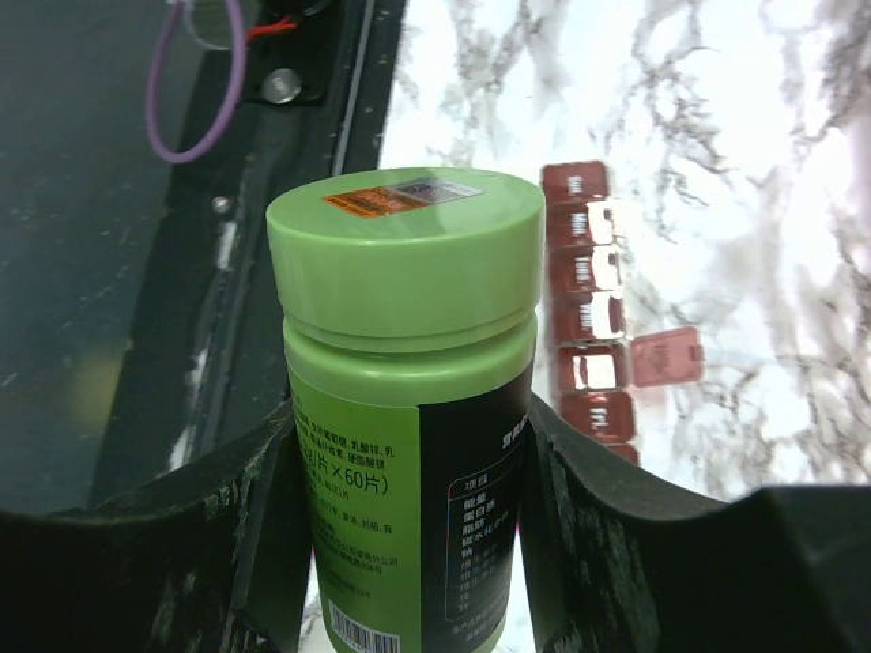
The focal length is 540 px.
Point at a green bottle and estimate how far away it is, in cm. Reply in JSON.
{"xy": [410, 268], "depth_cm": 7.6}
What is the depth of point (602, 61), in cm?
37.0
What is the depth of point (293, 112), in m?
0.40
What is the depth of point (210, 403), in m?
0.35
